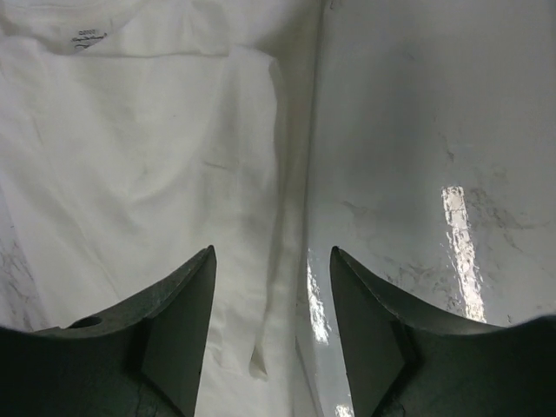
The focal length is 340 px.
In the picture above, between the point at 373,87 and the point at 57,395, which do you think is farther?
the point at 373,87

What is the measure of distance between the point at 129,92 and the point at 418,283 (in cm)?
18.8

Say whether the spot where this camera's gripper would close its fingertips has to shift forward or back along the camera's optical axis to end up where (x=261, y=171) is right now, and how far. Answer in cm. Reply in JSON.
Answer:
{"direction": "forward", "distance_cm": 3.0}

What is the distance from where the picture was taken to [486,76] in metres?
0.135

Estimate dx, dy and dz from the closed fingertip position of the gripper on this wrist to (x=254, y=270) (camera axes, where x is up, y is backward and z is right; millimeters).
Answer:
(-15, -47, -11)

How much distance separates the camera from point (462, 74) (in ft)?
0.451

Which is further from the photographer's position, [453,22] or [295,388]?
[295,388]

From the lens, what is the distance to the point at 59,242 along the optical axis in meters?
0.249

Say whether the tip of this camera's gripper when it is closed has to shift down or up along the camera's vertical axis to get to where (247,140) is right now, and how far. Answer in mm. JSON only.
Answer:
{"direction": "up", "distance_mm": 57}

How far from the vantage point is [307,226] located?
17.8 cm

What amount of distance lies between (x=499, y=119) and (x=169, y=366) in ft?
0.491

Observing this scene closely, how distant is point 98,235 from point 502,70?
245 millimetres

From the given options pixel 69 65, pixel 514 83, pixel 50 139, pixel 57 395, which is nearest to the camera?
pixel 57 395

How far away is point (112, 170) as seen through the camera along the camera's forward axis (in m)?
0.213

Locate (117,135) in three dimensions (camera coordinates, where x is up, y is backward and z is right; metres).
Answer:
(0.045, -0.205, -0.096)

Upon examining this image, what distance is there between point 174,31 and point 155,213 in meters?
0.104

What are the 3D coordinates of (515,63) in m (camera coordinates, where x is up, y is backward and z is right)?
(0.057, -0.131, 0.093)

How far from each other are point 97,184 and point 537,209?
0.241 meters

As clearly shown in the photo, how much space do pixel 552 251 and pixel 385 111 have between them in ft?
0.303

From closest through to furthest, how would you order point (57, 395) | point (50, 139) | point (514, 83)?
1. point (57, 395)
2. point (514, 83)
3. point (50, 139)

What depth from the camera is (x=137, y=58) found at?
0.613ft

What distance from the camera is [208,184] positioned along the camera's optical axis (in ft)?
0.629

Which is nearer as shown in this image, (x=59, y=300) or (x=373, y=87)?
(x=373, y=87)

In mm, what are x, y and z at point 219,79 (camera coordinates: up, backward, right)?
(67, -174, -29)

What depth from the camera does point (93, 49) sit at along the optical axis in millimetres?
195

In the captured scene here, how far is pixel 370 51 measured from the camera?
14.7 centimetres

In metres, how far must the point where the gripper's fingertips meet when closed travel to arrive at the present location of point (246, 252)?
0.048
